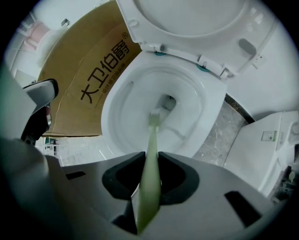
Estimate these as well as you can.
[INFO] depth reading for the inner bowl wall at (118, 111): 11.3 in
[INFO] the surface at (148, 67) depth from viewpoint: 9.6 in
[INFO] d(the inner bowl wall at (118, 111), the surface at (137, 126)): 4.3 in
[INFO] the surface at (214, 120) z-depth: 5.8 in
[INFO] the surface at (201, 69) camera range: 6.5 in
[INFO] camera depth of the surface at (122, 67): 12.6 in
